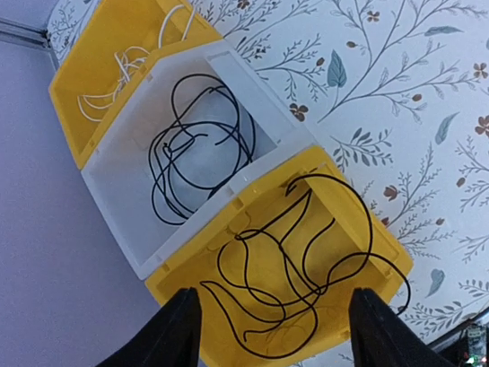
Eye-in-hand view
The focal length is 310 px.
- the yellow bin seen at (264, 266) horizontal offset from tool tip: left 10 millimetres
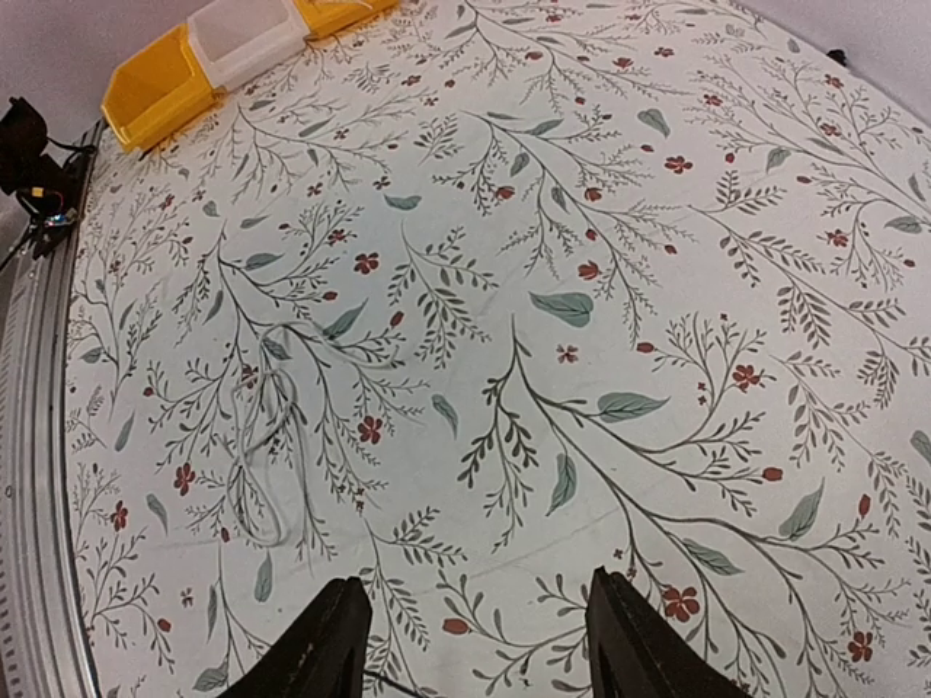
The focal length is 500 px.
- the matte printed cloth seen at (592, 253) horizontal offset from tool tip: right 66 millimetres
